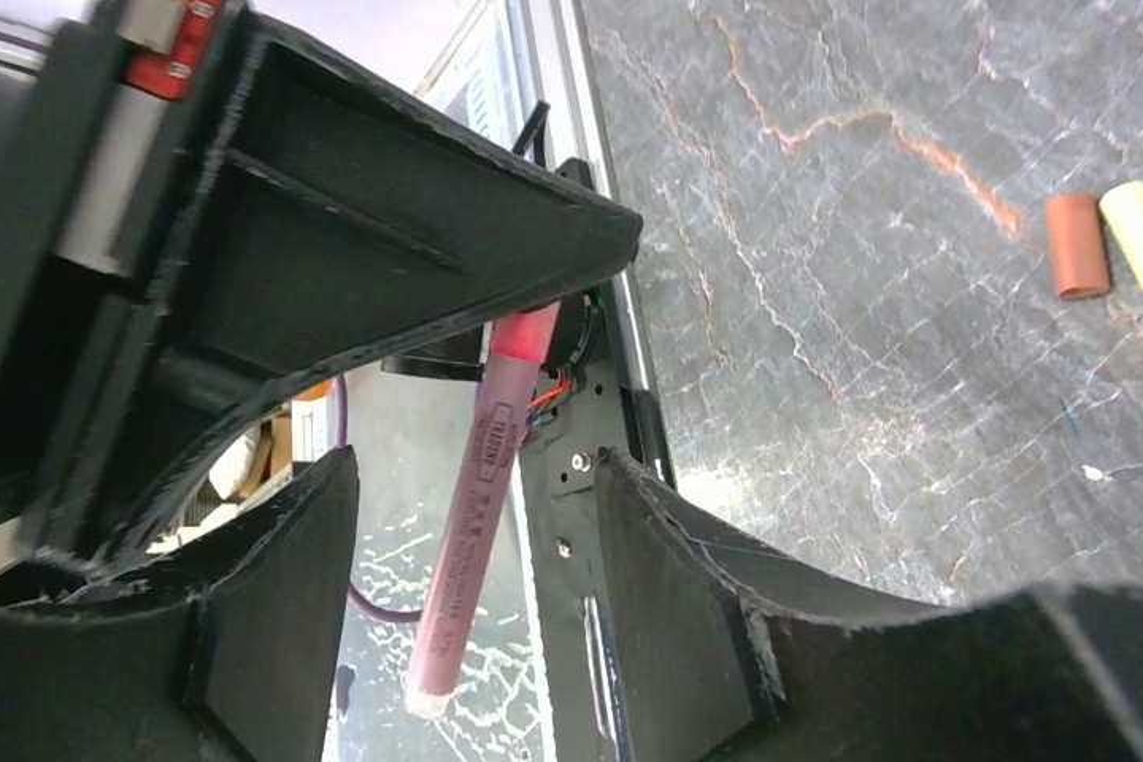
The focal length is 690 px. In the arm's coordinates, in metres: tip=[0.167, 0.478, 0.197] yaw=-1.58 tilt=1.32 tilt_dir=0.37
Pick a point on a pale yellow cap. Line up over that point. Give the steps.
Pale yellow cap: pixel (1129, 205)
Where the gripper would land: (476, 460)
Offset right in the image ≈ 0.081 m
Offset up in the image ≈ 0.076 m
Image right, in the arm's axes = (cos(yaw), sin(yaw)) = (cos(-1.58), sin(-1.58)) = (-0.009, -1.000)
Image up, in the arm's axes = (-sin(yaw), cos(yaw)) = (1.000, -0.009)
Move = offset right × image right + offset up × image up = 0.081 × (-0.009, -1.000) + 0.076 × (1.000, -0.009) = (0.075, -0.082) m
Target = tip + move = (0.167, 0.478) + (0.075, -0.082) = (0.242, 0.396) m
Distance to move = √(0.075² + (-0.082)²) = 0.111 m
Lined up before moving (within 0.02 m)? 0.111 ≥ 0.02, so no
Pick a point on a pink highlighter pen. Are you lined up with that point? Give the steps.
Pink highlighter pen: pixel (523, 334)
Where the gripper would land: (476, 460)
Offset right in the image ≈ 0.014 m
Offset up in the image ≈ 0.025 m
Image right, in the arm's axes = (cos(yaw), sin(yaw)) = (cos(-1.58), sin(-1.58)) = (-0.009, -1.000)
Image up, in the arm's axes = (-sin(yaw), cos(yaw)) = (1.000, -0.009)
Move = offset right × image right + offset up × image up = 0.014 × (-0.009, -1.000) + 0.025 × (1.000, -0.009) = (0.025, -0.014) m
Target = tip + move = (0.167, 0.478) + (0.025, -0.014) = (0.192, 0.464) m
Distance to move = √(0.025² + (-0.014)²) = 0.029 m
Lined up (within 0.02 m)? 0.029 ≥ 0.02, so no
